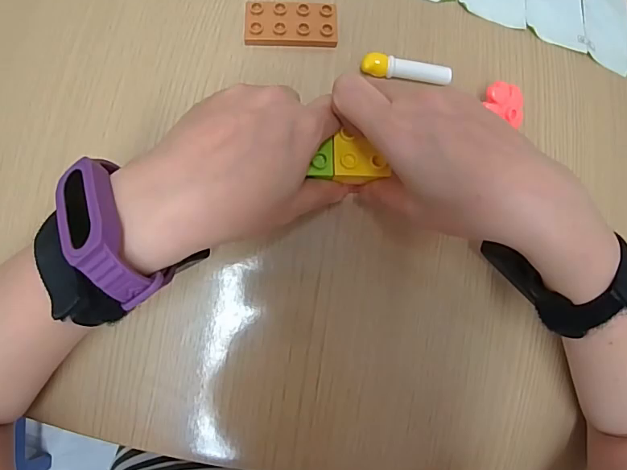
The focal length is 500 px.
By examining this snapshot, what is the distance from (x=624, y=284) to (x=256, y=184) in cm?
18.5

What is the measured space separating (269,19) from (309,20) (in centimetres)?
2.7

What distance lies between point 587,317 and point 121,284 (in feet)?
0.731

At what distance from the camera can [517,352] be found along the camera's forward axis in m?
0.319

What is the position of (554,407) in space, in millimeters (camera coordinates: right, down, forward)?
(178, 126, 318)

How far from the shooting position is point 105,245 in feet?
0.587

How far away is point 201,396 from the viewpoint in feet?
0.965

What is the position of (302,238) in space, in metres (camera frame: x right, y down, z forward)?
(-0.007, 0.002, 0.312)

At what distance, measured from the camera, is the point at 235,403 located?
0.297 metres

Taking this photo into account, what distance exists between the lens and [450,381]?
313 millimetres

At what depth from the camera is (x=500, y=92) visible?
311 millimetres

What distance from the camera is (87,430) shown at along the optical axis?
282mm

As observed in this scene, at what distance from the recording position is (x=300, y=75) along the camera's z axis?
1.061ft

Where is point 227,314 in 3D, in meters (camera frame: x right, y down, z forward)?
(-0.052, 0.049, 0.299)

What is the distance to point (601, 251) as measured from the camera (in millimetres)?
211

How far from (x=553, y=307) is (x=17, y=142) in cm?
35.1
